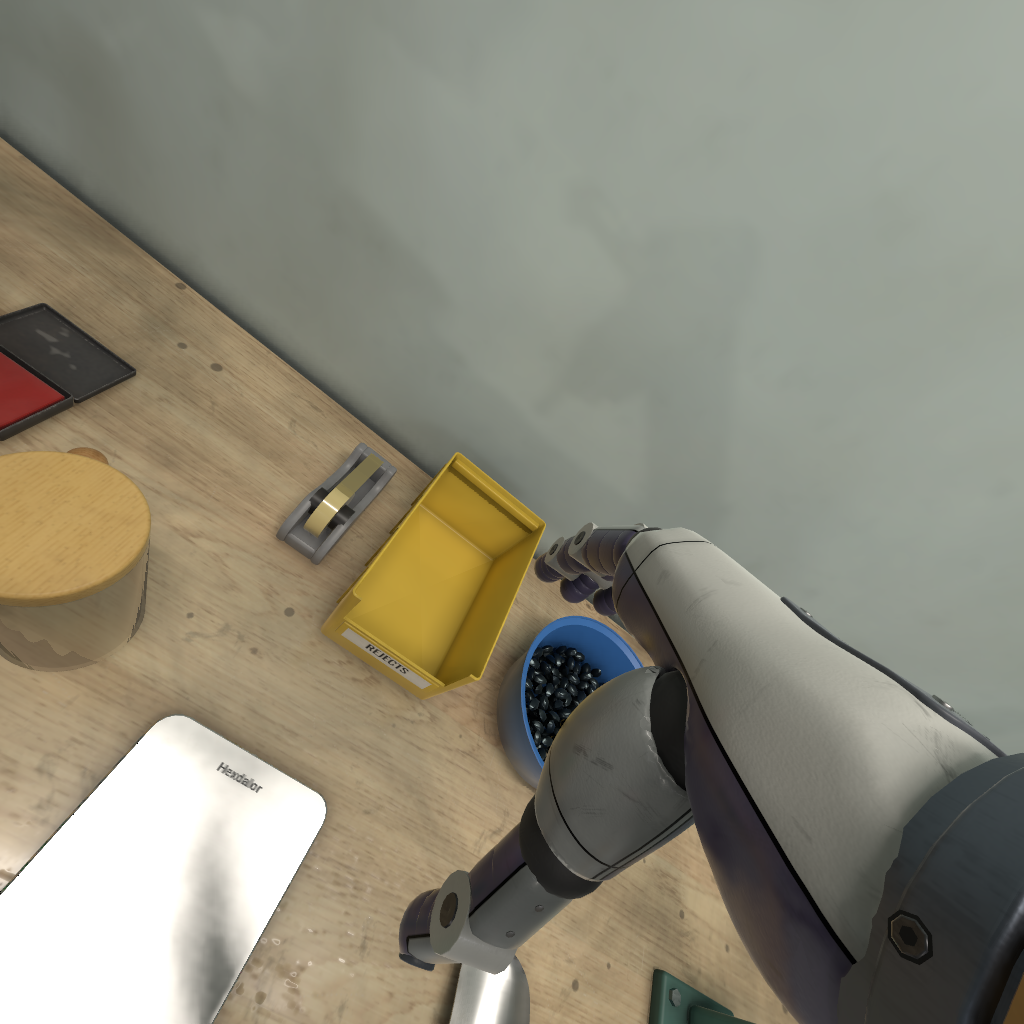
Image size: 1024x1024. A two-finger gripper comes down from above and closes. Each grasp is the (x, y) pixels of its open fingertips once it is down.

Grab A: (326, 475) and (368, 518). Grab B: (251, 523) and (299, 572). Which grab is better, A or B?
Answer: A

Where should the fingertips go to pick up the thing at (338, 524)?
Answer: [[316, 475], [369, 514]]

